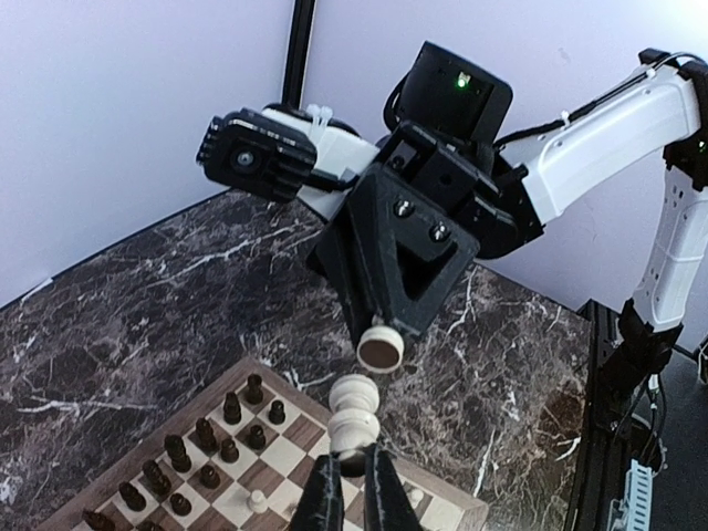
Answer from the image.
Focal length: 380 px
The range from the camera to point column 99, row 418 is 30.9 cm.
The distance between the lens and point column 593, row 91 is 47.7 cm.
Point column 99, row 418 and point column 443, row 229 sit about 36.8 cm from each other.
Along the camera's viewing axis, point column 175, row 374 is 37.5 cm out.
